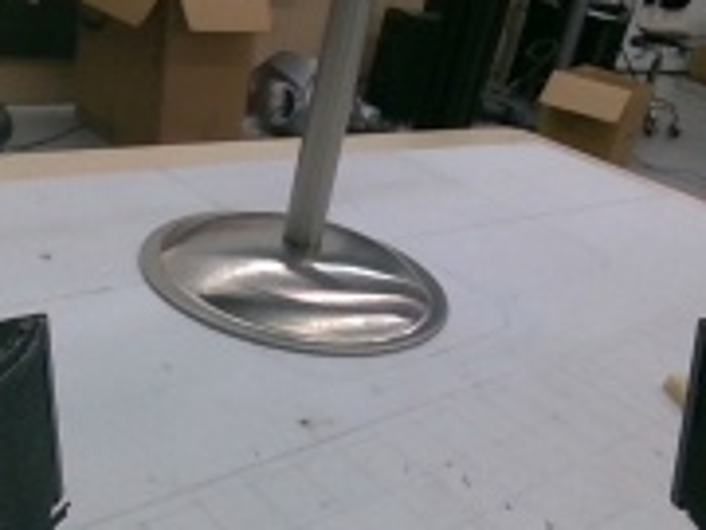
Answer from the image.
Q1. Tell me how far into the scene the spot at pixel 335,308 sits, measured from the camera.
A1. 0.380 m

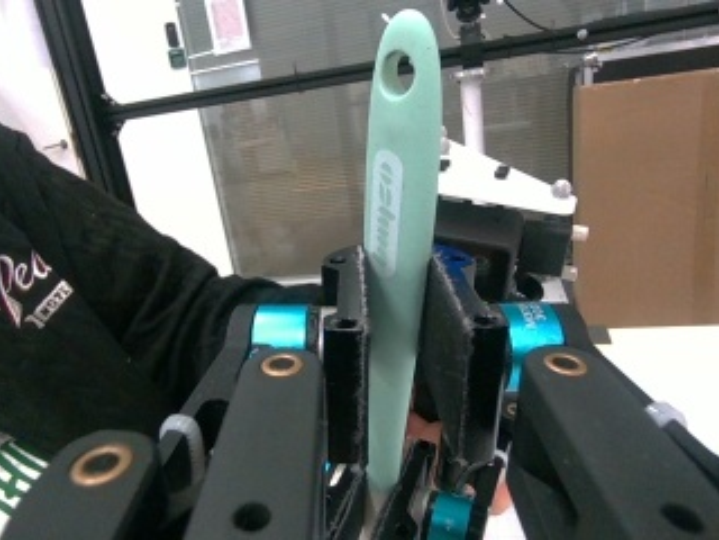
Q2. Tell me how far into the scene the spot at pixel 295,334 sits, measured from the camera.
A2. 0.086 m

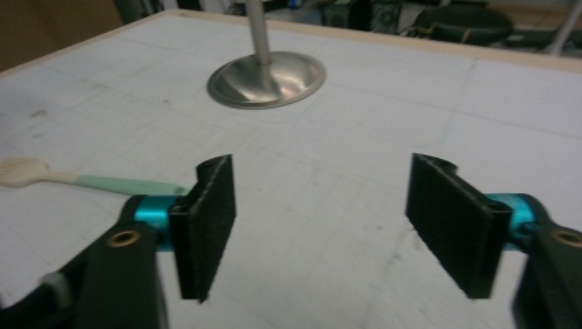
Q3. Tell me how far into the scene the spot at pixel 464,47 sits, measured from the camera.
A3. 0.393 m

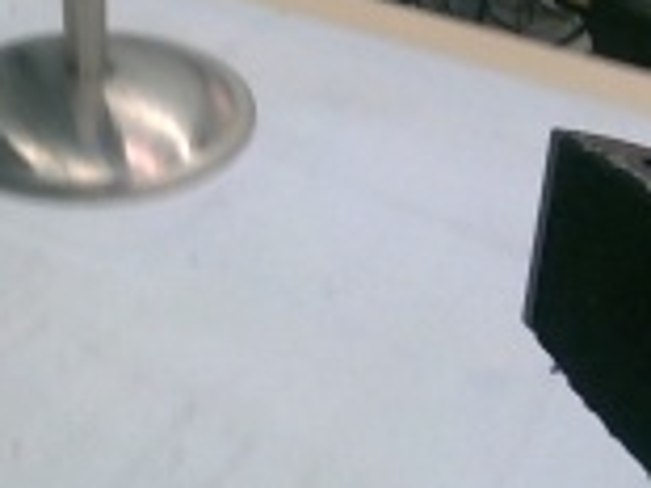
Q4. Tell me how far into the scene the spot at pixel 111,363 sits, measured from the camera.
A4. 0.278 m

